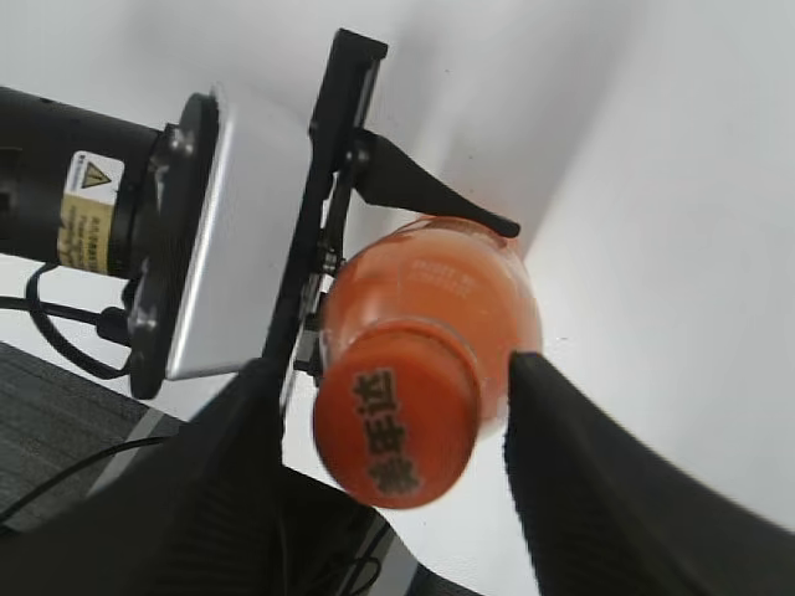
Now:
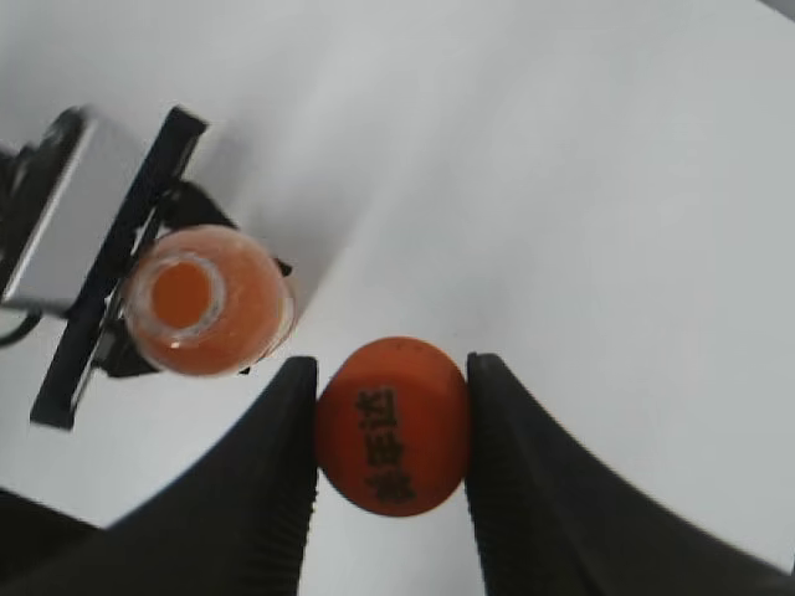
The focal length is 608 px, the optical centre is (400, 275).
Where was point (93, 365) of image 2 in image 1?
[297, 366]
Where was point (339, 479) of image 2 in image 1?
on the gripper
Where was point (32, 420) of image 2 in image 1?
hidden
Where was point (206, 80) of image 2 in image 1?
out of view
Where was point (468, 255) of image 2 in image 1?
[761, 162]
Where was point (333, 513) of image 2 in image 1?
hidden
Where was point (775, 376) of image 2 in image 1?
out of view
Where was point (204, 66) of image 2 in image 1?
out of view
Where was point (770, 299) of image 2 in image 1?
out of view
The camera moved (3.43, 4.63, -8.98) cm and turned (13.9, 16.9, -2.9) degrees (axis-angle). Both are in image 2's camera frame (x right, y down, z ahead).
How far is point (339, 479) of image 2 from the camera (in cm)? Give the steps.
Same point in image 1: it moves with the camera, so can't triangulate
Depth ≈ 10.5 cm
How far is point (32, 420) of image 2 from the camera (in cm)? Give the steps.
Same point in image 1: hidden, so can't triangulate
Depth ≈ 28.4 cm
